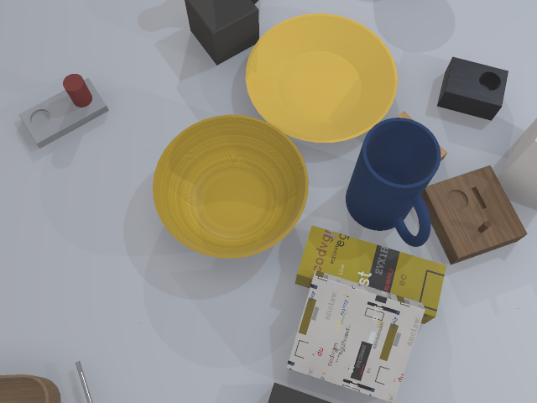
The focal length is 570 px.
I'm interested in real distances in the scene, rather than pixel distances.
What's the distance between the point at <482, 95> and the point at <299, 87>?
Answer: 19.2 centimetres.
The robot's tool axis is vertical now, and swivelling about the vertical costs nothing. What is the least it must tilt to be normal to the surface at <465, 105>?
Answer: 90 deg.
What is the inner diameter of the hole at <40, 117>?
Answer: 2.1 centimetres.
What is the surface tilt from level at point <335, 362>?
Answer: 29 deg.
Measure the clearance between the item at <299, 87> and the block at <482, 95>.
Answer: 4.9 centimetres.
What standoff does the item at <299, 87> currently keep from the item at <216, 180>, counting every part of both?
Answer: 1.7 centimetres.
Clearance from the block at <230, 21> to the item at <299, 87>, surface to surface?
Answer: 0.9 centimetres.
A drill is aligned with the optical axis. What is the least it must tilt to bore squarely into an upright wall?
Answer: 69 deg.
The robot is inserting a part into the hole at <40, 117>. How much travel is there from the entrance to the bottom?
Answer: 0.3 centimetres.
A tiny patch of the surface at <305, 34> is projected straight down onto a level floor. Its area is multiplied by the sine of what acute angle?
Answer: 55 deg.
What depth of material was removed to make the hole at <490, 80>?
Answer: 1.5 centimetres.
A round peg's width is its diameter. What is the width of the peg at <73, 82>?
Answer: 2.1 centimetres.
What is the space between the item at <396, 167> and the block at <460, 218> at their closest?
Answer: 0.9 centimetres.
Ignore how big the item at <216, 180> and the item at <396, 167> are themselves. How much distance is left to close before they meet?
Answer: 4.1 centimetres.
